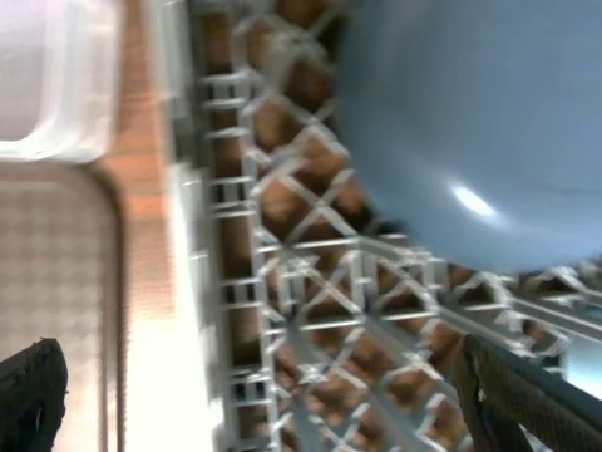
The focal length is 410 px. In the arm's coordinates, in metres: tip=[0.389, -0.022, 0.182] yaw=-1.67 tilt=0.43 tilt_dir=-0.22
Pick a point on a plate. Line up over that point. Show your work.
Plate: at (507, 126)
Spot straight below the gripper: (238, 275)
Offset right in the picture ≈ 0.114 m
Offset up in the picture ≈ 0.078 m
Picture right, in the arm's axes = (cos(yaw), sin(yaw)) = (cos(-1.67), sin(-1.67)) = (-0.099, -0.995)
Picture up, in the arm's axes = (-sin(yaw), cos(yaw)) = (0.995, -0.099)
Move = offset right * picture right + offset up * picture up = 0.114 * (-0.099, -0.995) + 0.078 * (0.995, -0.099) = (0.066, -0.121) m
New position = tip + move = (0.389, -0.022) + (0.066, -0.121) = (0.455, -0.143) m
Distance to move = sqrt(0.066^2 + (-0.121)^2) = 0.138 m
Already lined up (within 0.02 m)? 0.138 >= 0.02, so no
